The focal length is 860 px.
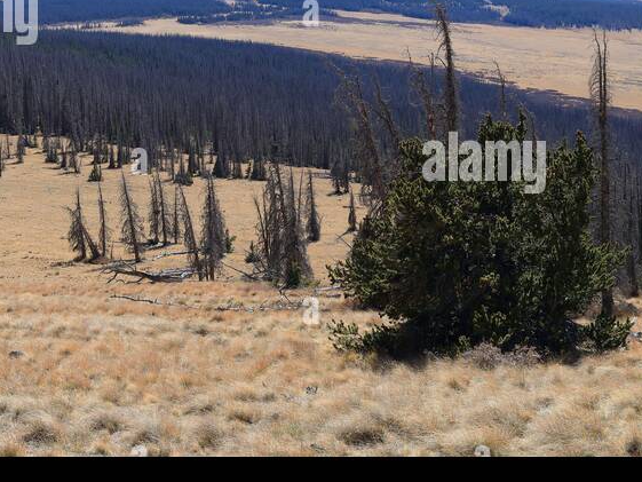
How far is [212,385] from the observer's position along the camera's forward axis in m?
17.6

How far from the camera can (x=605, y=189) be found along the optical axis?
3154cm

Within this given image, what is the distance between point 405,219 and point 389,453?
10.8m

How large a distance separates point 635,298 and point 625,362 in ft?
95.5

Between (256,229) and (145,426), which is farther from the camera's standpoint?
(256,229)

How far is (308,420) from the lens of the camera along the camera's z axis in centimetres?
1372

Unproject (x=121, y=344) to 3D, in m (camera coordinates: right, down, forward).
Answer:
(-5.18, 2.74, 24.44)

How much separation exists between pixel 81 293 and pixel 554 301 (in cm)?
2664

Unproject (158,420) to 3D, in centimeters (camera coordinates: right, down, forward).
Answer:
(-238, 271, 1377)

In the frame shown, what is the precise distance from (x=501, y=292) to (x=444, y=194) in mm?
2990

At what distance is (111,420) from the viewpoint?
14099 mm

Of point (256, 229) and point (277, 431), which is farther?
point (256, 229)

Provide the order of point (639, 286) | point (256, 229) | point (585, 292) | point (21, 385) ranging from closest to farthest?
point (21, 385), point (585, 292), point (639, 286), point (256, 229)

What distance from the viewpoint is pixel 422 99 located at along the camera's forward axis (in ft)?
112

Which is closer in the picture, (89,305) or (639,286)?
(89,305)

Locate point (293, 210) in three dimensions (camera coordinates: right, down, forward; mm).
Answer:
(-1579, -1942, 54718)

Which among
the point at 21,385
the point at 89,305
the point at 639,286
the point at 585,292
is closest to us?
the point at 21,385

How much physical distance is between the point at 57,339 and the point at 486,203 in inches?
490

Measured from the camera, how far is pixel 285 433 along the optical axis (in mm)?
13084

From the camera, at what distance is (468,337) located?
21.7 meters

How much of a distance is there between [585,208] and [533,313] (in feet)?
11.2

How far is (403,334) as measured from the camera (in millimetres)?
22935

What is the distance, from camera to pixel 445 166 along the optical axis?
75.1 feet
